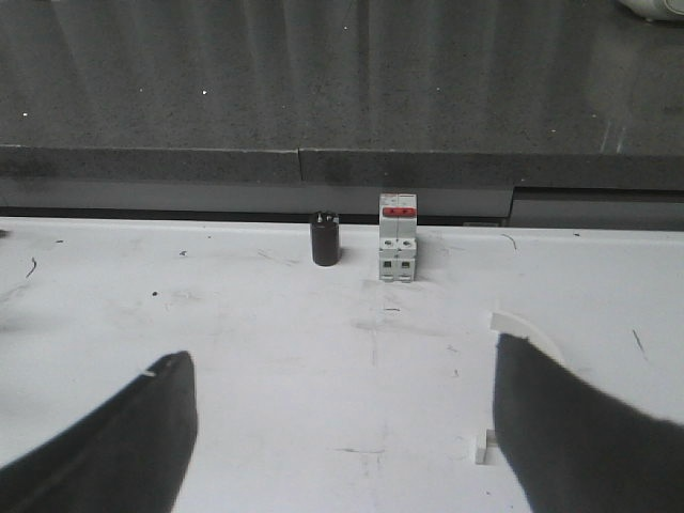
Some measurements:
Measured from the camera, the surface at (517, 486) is 35.5 cm away.
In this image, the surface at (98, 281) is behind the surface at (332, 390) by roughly 11.4 cm.
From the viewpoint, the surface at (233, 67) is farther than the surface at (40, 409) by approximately 31.7 cm.
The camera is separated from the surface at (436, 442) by 38.2 cm.
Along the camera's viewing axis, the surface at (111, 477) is 7.8 cm out.
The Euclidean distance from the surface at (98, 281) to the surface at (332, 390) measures 27.5 cm.
